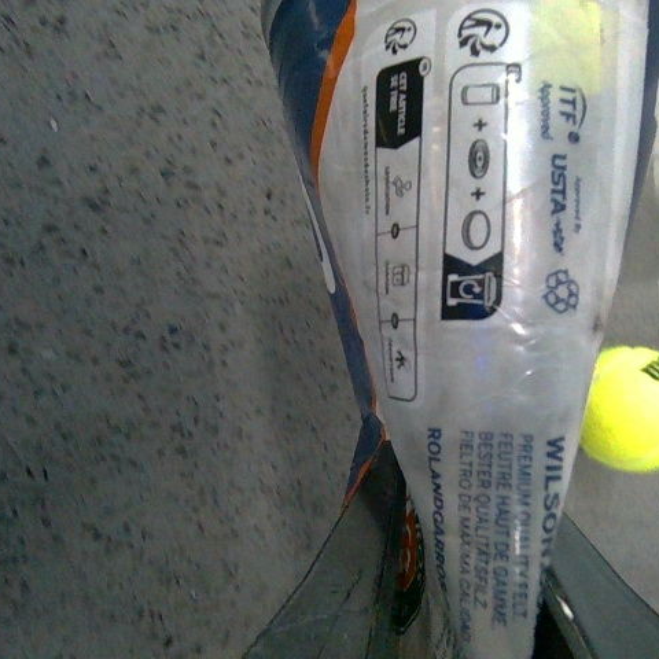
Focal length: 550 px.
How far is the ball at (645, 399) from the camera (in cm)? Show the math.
Physical span ≈ 6.4 cm
Edge pixels: (631, 471), (656, 351)
Span in pixels = √((656 − 631)² + (471 − 351)²) = 123 px
Depth = focal length × physical span / span in pixels = 550 × 6.4 / 123 = 28.6 cm
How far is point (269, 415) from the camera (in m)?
0.169
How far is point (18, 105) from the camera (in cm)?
12.4
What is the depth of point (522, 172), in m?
0.061
